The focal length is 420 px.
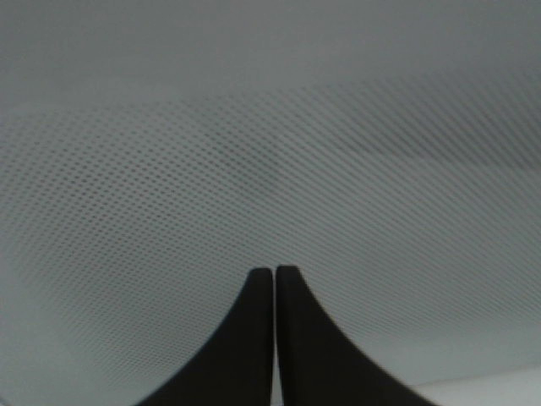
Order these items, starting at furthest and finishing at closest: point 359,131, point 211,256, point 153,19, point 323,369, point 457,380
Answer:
point 457,380 → point 211,256 → point 359,131 → point 153,19 → point 323,369

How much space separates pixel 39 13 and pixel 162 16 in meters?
0.04

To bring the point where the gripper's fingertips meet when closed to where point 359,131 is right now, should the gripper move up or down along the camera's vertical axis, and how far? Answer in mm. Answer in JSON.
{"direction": "up", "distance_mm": 54}

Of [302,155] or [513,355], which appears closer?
[302,155]

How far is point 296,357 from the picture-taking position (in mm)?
75

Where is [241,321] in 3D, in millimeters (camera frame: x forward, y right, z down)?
(88, -6, 29)

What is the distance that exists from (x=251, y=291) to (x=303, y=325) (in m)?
0.02

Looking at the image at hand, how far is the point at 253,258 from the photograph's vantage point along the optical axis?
0.21m

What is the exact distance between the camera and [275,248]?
20.5 cm

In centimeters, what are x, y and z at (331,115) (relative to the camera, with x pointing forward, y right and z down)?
(17.3, 2.6, -2.9)

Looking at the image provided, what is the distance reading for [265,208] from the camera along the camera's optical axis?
0.632ft

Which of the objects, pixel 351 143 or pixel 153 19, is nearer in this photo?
pixel 153 19

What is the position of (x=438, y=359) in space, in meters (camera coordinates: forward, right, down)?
(0.263, 0.106, 0.109)

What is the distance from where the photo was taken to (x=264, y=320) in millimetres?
88

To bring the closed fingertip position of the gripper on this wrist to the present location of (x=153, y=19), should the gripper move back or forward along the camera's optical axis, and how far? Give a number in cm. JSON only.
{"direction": "forward", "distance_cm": 2.3}

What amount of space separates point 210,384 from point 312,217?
5.34 inches

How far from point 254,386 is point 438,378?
0.23 metres

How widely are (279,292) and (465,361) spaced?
0.22m

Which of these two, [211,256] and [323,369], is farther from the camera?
[211,256]

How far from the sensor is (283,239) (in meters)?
0.20

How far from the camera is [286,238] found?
20.2cm

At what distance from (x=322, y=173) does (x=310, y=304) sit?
99mm

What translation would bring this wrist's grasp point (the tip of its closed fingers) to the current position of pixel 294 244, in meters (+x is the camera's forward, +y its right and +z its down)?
(0.084, 0.013, -0.002)

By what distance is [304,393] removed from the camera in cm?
6.3

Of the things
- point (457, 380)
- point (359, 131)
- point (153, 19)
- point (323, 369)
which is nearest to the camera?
point (323, 369)

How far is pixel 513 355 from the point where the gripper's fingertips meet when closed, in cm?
22.0

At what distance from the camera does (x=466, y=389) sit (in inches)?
9.79
